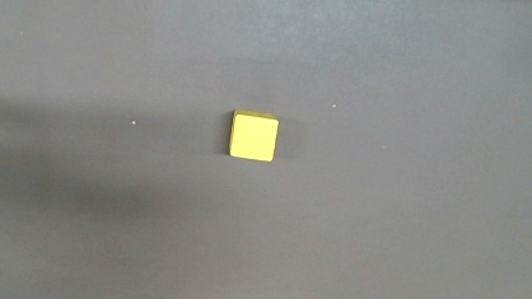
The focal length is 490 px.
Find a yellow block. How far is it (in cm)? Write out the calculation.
Pixel: (255, 135)
Endpoints: (229, 132), (277, 139)
Size in the image = √((277 − 229)² + (139 − 132)²) = 49 px
Real size ≈ 5.6 cm
Distance = focal length × real size ÷ size in the image = 490 × 5.6 ÷ 49 = 56.0 cm
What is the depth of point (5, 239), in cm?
65.9
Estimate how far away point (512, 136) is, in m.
0.607
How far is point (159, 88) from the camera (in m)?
0.609
